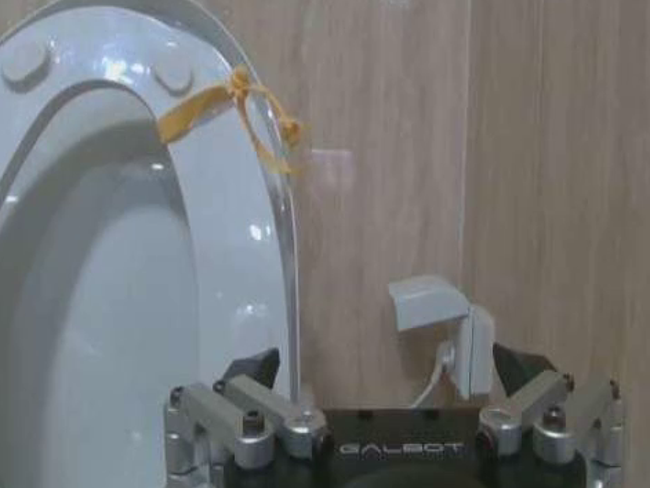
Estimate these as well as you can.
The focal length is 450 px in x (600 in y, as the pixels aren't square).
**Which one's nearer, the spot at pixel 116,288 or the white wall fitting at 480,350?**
The spot at pixel 116,288.

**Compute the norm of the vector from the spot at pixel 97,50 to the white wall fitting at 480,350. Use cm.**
54.1 cm.

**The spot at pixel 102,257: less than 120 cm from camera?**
Yes.

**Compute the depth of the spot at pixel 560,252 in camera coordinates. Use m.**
0.475 m.

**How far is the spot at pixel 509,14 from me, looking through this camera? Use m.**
0.618 m.

